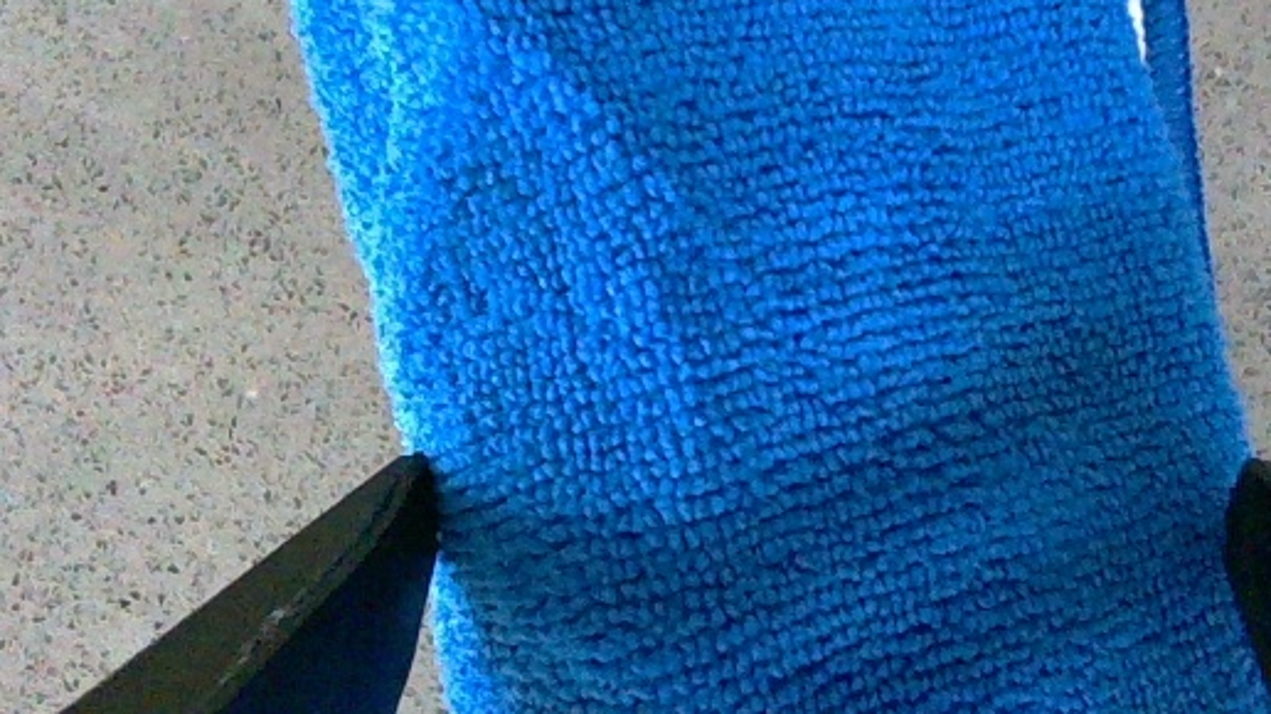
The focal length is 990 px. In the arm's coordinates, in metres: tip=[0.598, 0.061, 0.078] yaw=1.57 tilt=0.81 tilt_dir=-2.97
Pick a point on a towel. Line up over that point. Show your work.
Towel: at (784, 252)
Spot straight below the gripper: (819, 497)
Offset right in the image ≈ -0.002 m
Offset up in the image ≈ 0.022 m
Image right, in the arm's axes = (cos(yaw), sin(yaw)) = (cos(1.57), sin(1.57)) = (0.001, 1.000)
Image up, in the arm's axes = (-sin(yaw), cos(yaw)) = (-1.000, 0.001)
Move = offset right * image right + offset up * image up = -0.002 * (0.001, 1.000) + 0.022 * (-1.000, 0.001) = (-0.022, -0.002) m
Target = tip + move = (0.598, 0.061) + (-0.022, -0.002) = (0.576, 0.059) m
Distance to move = sqrt((-0.022)^2 + (-0.002)^2) = 0.022 m
Already lined up (within 0.02 m)? 0.022 >= 0.02, so no
